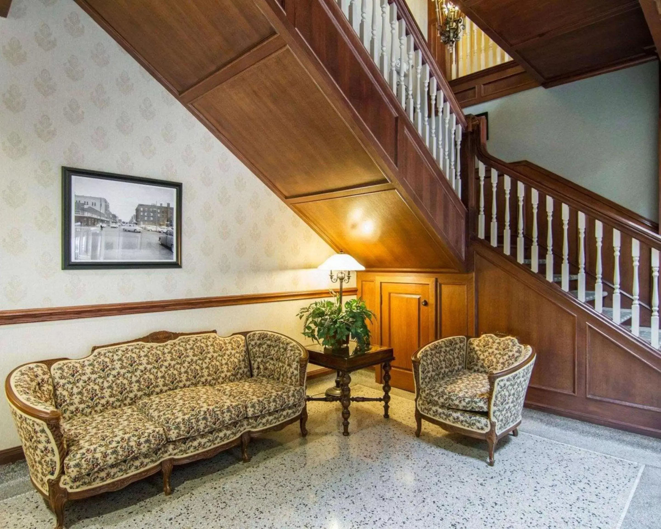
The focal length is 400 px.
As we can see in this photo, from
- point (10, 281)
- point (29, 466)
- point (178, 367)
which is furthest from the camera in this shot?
point (178, 367)

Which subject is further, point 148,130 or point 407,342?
point 407,342

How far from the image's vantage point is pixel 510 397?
2.81 meters

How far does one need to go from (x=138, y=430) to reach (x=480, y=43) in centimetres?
559

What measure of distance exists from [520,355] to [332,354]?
1.50 metres

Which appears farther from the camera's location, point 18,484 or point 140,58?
point 140,58

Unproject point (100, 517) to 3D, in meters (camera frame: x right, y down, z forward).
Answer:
(-1.25, 1.38, 2.19)

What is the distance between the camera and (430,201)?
3.38 m

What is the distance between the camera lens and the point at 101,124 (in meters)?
3.00

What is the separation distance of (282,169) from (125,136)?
1290 millimetres

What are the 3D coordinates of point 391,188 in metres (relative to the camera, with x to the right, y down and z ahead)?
(0.48, -0.60, 3.16)

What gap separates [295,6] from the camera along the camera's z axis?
2.41m

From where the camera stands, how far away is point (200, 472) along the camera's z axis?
8.74 ft

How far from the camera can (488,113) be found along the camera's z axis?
509 centimetres

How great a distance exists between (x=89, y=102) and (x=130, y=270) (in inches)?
49.9

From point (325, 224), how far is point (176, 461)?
2618 mm

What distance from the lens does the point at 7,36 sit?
263 cm

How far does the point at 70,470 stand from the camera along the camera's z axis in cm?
204

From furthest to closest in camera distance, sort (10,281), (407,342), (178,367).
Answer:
(407,342) > (178,367) > (10,281)

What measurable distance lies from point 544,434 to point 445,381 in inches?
33.6

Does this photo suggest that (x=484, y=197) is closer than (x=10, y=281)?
No

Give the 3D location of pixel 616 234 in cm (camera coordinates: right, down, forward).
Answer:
(222, -23, 311)

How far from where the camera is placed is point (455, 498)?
91.7 inches
